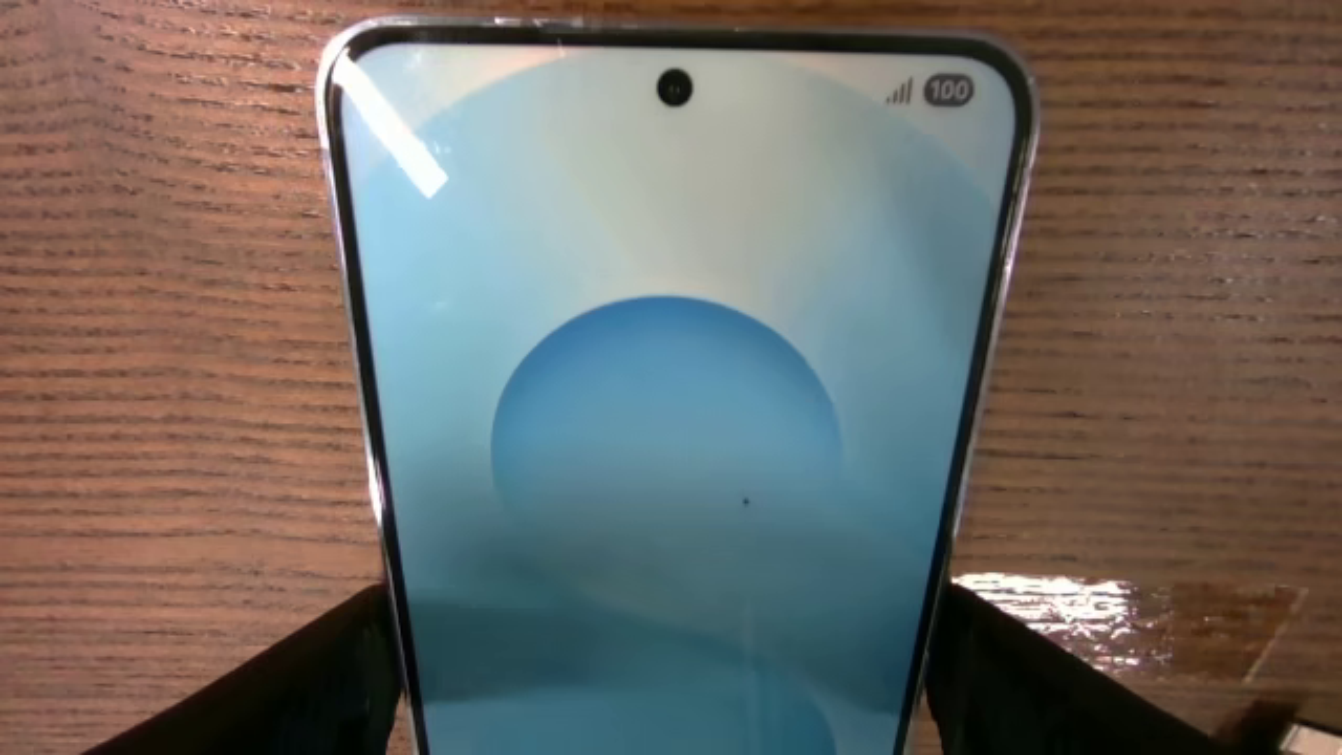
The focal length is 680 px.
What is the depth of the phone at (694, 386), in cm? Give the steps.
Actual size ≈ 7.3 cm
Opposite edges: (361, 386), (982, 386)
Size in the image = 982 − 361 = 621 px
Depth = focal length × actual size / size in the image = 680 × 7.3 / 621 = 8.0 cm
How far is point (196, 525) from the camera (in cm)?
9.3
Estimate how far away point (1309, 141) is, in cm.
7.6
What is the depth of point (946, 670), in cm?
8.9
